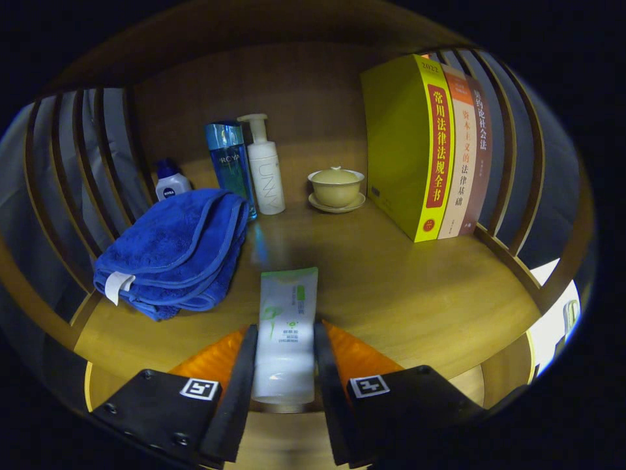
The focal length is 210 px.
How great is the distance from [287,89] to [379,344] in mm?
391

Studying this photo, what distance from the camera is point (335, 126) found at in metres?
0.31

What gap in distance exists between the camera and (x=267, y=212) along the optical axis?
1.097ft

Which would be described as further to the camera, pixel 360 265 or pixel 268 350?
pixel 360 265

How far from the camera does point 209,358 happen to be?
0.09 metres

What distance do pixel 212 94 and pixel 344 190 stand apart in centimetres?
28.1

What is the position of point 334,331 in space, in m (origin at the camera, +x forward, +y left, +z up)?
(0.124, -0.016, -0.070)

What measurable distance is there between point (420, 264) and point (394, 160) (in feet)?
0.52

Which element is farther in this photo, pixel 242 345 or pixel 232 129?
pixel 232 129

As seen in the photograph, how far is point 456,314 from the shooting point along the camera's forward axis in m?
0.15

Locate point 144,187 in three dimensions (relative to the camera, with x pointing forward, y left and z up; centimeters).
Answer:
(28.9, 29.9, 10.4)

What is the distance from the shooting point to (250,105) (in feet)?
0.89

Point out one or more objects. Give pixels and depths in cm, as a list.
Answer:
- plain wooden panel (307, 91): 26.9 cm

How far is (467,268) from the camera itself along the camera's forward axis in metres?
0.20

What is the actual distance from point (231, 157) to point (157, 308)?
22.9 cm

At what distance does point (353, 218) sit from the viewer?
0.31m

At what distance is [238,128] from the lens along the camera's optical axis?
0.808ft

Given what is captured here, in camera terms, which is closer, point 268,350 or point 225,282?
point 268,350
